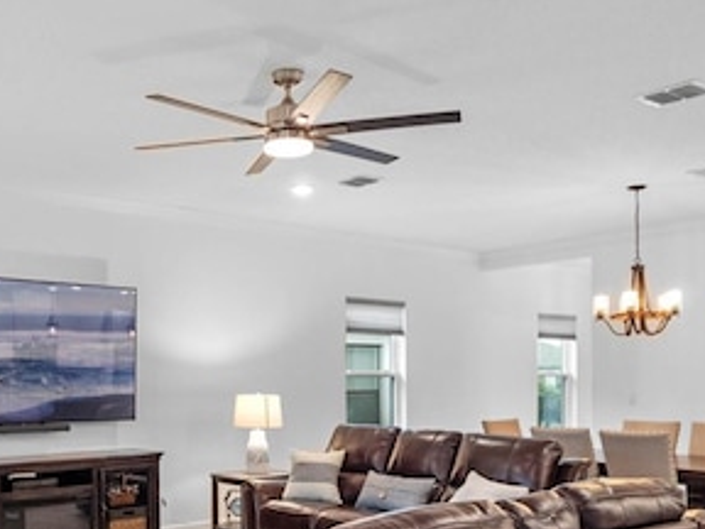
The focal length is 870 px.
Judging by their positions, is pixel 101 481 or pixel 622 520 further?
pixel 101 481

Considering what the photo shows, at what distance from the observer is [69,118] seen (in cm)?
452

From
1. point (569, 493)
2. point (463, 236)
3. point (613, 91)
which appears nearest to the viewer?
point (569, 493)

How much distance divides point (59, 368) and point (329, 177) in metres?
2.32

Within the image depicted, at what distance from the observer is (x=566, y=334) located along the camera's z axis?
10554mm

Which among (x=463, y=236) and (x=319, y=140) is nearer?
(x=319, y=140)

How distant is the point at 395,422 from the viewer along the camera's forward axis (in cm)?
865

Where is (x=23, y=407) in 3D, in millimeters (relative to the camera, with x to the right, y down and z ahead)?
(-2270, 980, 5684)

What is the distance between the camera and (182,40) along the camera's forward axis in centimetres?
359

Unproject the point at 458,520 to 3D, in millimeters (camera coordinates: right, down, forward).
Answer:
(279, 679, 2287)

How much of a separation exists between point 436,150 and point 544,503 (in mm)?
3193

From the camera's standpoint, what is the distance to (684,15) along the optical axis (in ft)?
12.0

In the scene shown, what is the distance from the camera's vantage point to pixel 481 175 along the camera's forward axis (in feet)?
20.1

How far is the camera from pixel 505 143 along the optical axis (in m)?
5.37

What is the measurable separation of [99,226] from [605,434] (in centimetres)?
387

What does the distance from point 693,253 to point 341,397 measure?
3.29m

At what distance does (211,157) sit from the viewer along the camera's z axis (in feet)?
17.8

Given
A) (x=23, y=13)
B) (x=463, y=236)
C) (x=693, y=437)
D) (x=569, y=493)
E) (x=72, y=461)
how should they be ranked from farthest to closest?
(x=463, y=236), (x=693, y=437), (x=72, y=461), (x=23, y=13), (x=569, y=493)

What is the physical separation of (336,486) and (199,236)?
2.40 meters

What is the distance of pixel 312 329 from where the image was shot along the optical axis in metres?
7.85

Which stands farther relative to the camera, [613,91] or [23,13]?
[613,91]

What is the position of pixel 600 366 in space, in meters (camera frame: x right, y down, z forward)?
(2.34, 1.00, 8.63)

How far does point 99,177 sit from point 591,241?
4.86m
